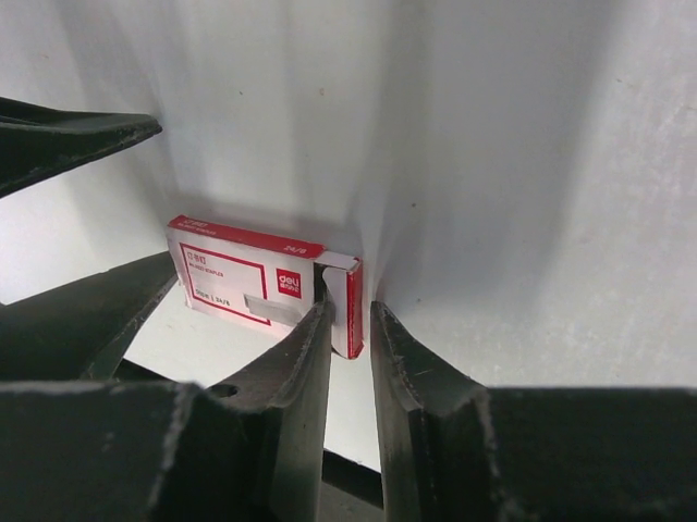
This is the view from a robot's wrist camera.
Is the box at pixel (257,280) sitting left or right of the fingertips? left
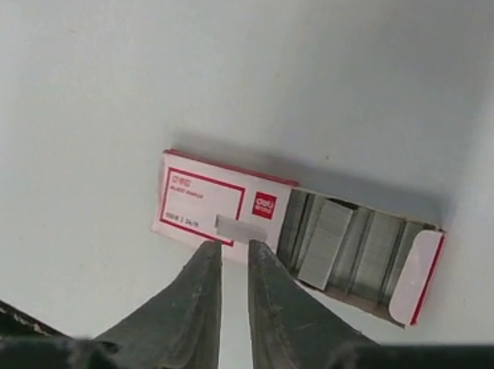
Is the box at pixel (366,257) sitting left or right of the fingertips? right
